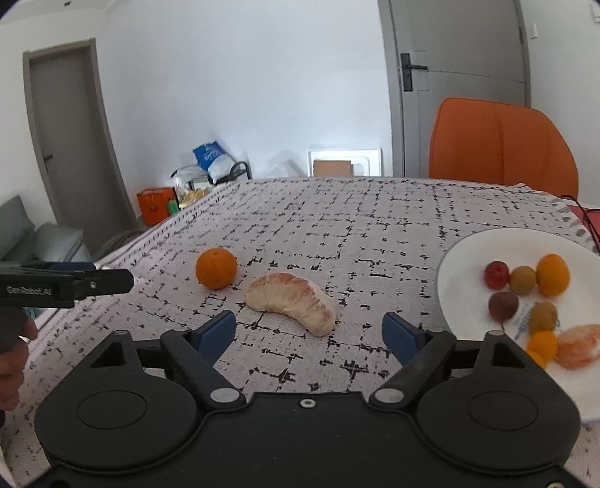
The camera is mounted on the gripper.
the peeled pomelo segment at x=291, y=297 camera depth:
22.4cm
the white plate at x=468, y=255 depth:
21.3cm
spatial distance the peeled pomelo segment at x=291, y=297 to the point at x=492, y=295:
17.1cm
the whole orange at x=216, y=267 to the point at x=230, y=363 depth separation:
6.8cm
proximity winner the patterned tablecloth at x=375, y=225 vs the point at x=166, y=146:
The patterned tablecloth at x=375, y=225
the point at x=371, y=29 z distance from camera:
121.0cm
